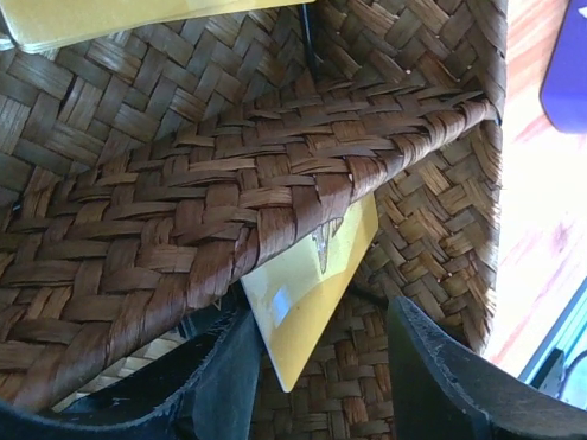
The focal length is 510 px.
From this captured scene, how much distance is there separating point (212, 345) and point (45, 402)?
3.2 cm

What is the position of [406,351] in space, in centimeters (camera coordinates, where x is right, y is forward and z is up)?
(2.5, 11.1, -2.9)

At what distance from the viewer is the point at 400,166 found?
0.407ft

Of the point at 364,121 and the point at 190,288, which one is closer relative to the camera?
the point at 190,288

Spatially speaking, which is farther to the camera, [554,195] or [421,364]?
[554,195]

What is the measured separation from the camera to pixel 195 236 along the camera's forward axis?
10.0 cm

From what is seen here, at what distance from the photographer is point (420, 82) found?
159mm

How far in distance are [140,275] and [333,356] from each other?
0.12m

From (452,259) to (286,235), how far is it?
0.10 metres

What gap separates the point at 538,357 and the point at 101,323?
546mm

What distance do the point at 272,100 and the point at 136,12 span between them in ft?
0.22

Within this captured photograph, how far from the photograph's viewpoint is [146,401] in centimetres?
7.4

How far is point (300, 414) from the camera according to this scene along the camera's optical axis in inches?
6.96

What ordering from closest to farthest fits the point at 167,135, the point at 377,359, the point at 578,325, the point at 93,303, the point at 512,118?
the point at 93,303
the point at 167,135
the point at 377,359
the point at 512,118
the point at 578,325

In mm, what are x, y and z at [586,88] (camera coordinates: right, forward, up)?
(197, 334, 89)

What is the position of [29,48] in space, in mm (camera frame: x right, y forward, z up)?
(-52, 107, 34)

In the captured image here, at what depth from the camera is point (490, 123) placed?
5.71 inches

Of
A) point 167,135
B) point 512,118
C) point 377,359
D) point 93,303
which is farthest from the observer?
point 512,118

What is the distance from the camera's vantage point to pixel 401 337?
0.12 metres

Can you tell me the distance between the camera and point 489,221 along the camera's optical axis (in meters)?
0.16

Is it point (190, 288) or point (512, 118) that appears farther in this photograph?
point (512, 118)

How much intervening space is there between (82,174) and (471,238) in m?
0.12

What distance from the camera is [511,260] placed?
1.288ft
